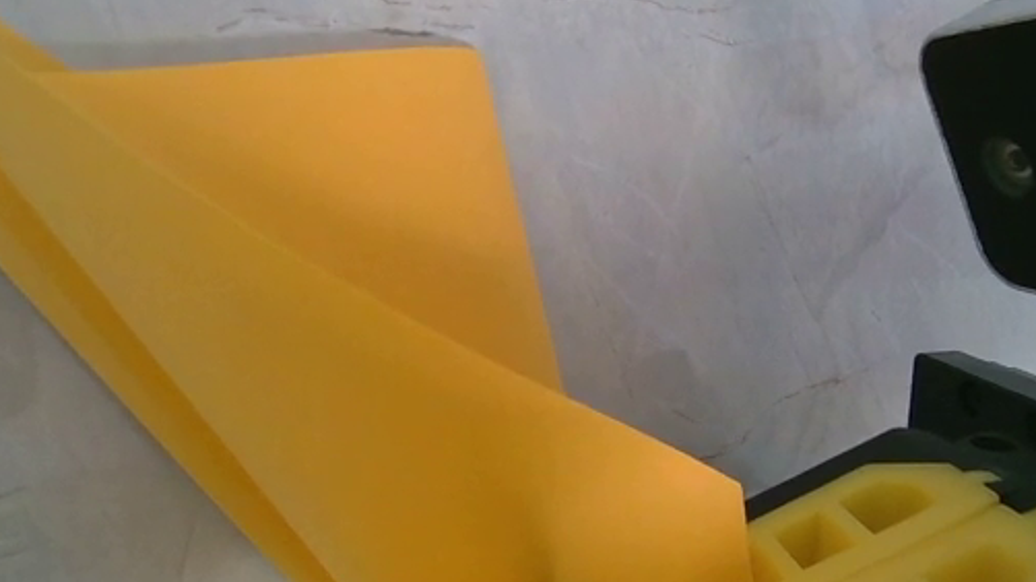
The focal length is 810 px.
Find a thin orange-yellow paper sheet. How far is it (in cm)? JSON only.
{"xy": [176, 211], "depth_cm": 8.0}
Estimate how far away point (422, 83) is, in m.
0.119
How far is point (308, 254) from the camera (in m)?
0.108
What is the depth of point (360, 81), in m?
0.113
